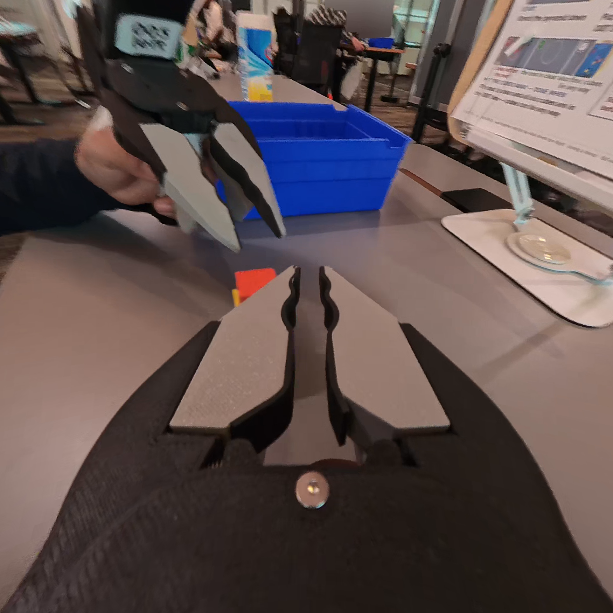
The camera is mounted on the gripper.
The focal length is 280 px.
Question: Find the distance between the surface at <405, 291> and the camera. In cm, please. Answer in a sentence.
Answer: The distance between the lens and the surface at <405, 291> is 29.8 cm.

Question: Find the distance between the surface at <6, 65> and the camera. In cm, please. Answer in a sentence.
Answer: The distance between the lens and the surface at <6, 65> is 315.3 cm.

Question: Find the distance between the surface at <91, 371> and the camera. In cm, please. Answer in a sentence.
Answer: The distance between the lens and the surface at <91, 371> is 21.2 cm.

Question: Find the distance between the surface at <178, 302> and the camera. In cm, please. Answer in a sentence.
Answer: The distance between the lens and the surface at <178, 302> is 26.6 cm.

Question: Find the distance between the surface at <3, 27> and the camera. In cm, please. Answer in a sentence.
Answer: The distance between the lens and the surface at <3, 27> is 268.9 cm.

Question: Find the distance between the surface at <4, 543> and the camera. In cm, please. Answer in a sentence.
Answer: The distance between the lens and the surface at <4, 543> is 14.6 cm.

